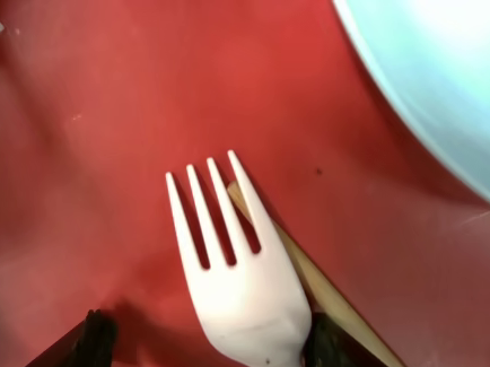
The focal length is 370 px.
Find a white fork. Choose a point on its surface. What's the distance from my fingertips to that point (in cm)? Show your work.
Where the fingertips would meet: at (206, 333), depth: about 9.5 cm
White fork: at (247, 294), depth: about 8.8 cm
Ahead = object depth - fingertip depth = 8.8 - 9.5 = -0.7 cm
Right of the fingertips: about 1.0 cm
Down from the fingertips: about -1.2 cm
Distance = sqrt(ahead^2 + right^2 + down^2) = sqrt((-0.7)^2 + 1.0^2 + (-1.2)^2) = 1.7 cm
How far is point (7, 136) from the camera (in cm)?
8.5
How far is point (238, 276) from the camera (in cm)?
8.8
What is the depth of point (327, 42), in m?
0.081
